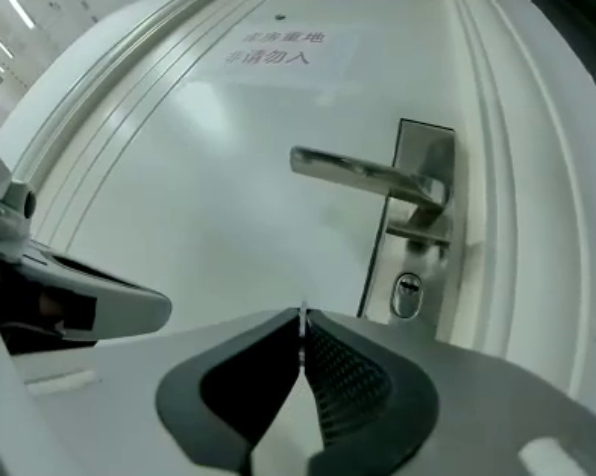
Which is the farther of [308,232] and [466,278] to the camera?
[308,232]

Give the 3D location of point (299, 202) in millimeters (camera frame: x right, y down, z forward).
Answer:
(1, -38, 242)

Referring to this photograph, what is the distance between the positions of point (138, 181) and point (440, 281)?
399 millimetres

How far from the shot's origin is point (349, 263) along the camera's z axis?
215mm

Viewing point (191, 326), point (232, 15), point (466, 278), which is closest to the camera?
point (466, 278)

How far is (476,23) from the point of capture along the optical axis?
0.233 m

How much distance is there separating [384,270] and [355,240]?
0.132 feet

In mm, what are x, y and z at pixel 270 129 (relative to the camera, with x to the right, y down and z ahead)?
(-38, -142, 280)

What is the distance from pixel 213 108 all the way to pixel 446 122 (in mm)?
346

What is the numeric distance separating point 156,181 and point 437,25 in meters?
0.614

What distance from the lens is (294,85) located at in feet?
0.979

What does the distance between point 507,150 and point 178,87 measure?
1.751ft

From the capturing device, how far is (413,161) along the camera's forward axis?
22.6cm

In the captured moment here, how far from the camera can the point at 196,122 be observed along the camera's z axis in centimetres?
31.3

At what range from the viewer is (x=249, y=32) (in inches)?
14.79

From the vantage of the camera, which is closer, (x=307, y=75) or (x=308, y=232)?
(x=308, y=232)

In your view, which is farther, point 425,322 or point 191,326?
point 191,326

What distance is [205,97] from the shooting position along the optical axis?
1.080 ft

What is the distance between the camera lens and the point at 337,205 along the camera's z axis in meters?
0.233

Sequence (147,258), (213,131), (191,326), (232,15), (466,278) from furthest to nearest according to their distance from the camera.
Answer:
(232,15)
(213,131)
(147,258)
(191,326)
(466,278)

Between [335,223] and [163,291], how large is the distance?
0.667ft

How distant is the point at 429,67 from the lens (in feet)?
0.876

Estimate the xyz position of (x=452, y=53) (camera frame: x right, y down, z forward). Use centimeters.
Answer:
(27.2, -31.2, 26.7)
